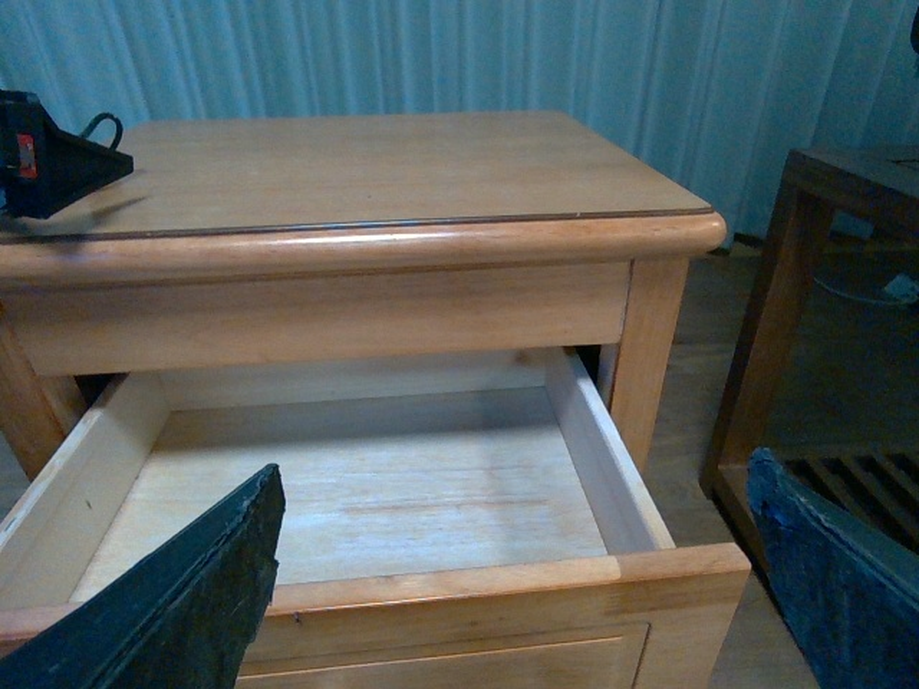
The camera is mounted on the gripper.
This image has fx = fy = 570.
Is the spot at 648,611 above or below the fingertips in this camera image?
below
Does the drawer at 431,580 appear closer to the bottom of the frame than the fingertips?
yes
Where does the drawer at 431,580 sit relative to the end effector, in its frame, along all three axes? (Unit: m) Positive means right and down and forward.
[-0.020, 0.131, 0.081]
